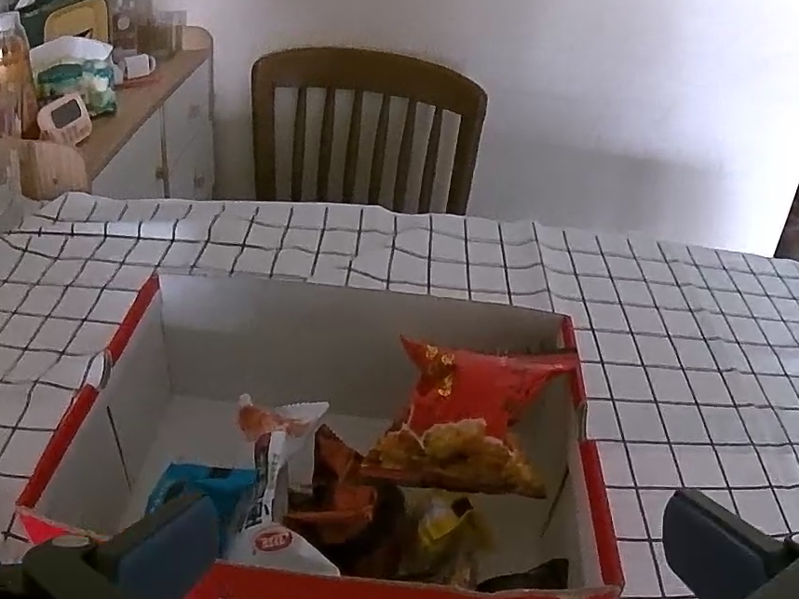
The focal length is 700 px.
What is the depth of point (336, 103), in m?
1.28
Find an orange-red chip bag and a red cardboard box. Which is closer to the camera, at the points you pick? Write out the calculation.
Orange-red chip bag: pixel (451, 442), depth ~ 36.0 cm
Red cardboard box: pixel (197, 341), depth ~ 46.0 cm
Compare the depths: 36.0 < 46.0
Answer: orange-red chip bag
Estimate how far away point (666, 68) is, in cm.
127.0
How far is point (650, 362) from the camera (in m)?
0.59
